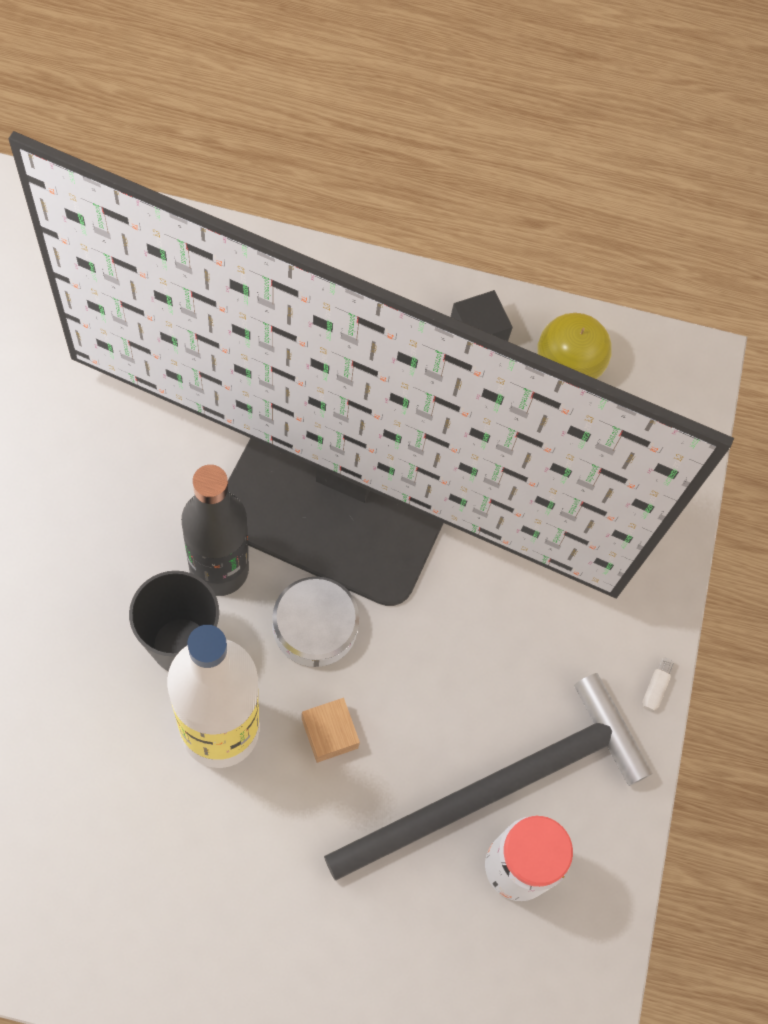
How far does the camera sit from the hammer located at x=505, y=781 (feet)? Round it. Answer: 4
Pick the farther one: the jar located at x=529, y=858 or the surface at x=520, y=606. Answer: surface at x=520, y=606
Determine whether the bottle located at x=216, y=532 is positioned at a distance of less than 2 feet from the camera. (yes/no) Answer: No.
